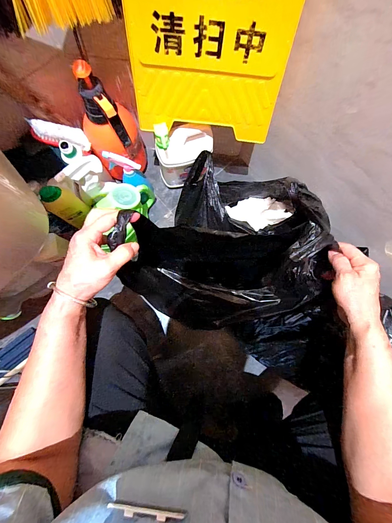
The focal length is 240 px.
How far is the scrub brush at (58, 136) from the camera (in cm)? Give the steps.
Edges: (30, 131), (91, 144)
Physical span across the line of sight ≈ 15.0 cm
Span in pixels = √((91 - 30)² + (144 - 131)²) = 62 px
Depth = focal length · physical span / span in pixels = 240 · 15.0 / 62 = 58.1 cm
